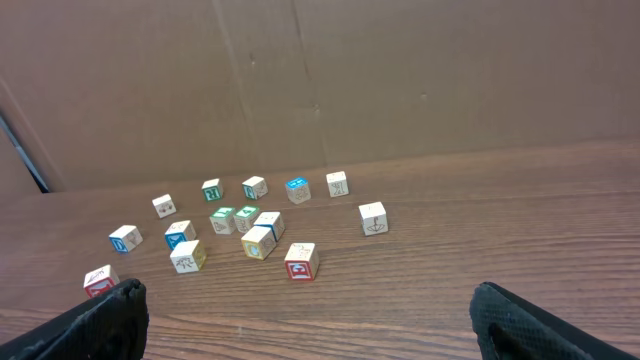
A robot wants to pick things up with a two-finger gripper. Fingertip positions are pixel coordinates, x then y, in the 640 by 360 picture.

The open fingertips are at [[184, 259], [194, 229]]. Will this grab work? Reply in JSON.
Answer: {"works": false, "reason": "finger_hits_object"}

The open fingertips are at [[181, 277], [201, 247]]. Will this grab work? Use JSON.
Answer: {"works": true}

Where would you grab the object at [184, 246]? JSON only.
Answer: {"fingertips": [[193, 275], [206, 247]]}

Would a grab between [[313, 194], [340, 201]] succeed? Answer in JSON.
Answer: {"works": false, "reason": "slips"}

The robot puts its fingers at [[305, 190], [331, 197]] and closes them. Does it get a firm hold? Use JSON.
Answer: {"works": false, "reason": "slips"}

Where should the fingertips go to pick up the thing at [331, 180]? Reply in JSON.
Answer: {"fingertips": [[323, 192], [353, 186]]}

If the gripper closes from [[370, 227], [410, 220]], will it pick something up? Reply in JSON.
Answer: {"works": false, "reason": "finger_hits_object"}

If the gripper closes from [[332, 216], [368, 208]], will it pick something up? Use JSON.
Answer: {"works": false, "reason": "misses"}

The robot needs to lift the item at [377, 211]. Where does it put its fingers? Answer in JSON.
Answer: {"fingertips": [[354, 228], [393, 221]]}

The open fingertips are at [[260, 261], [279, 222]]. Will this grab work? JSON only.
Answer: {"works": true}

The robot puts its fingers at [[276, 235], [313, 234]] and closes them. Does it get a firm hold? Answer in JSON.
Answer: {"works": false, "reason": "finger_hits_object"}

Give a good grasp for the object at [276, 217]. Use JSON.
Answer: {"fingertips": [[238, 244], [289, 246]]}

